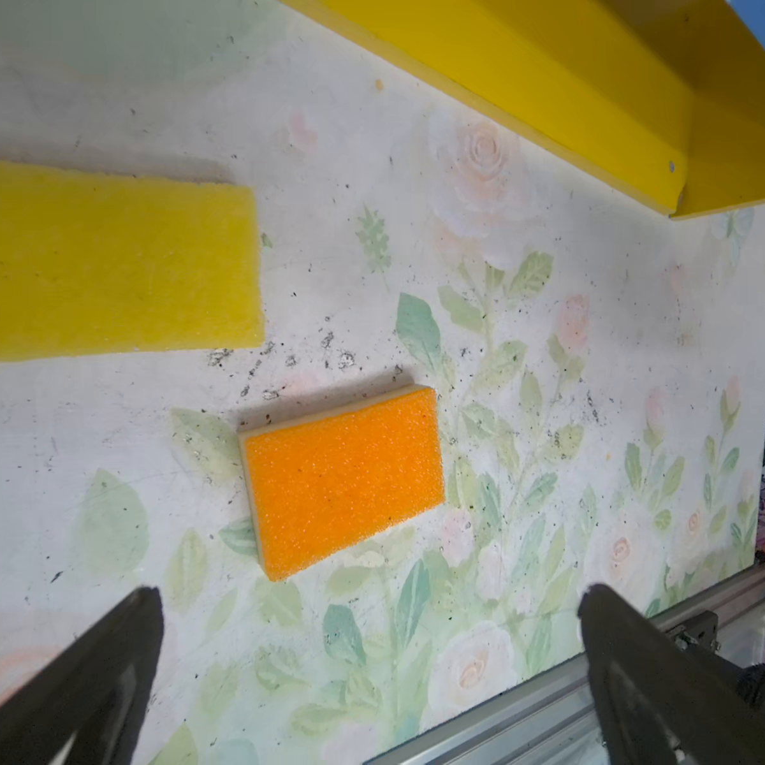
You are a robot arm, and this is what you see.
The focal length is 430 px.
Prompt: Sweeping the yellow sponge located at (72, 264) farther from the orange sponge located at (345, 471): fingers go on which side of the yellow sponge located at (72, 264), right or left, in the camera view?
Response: right

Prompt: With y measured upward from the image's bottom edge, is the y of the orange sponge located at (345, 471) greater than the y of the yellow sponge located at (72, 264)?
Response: no

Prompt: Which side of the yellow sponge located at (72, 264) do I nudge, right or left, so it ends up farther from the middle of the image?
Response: right

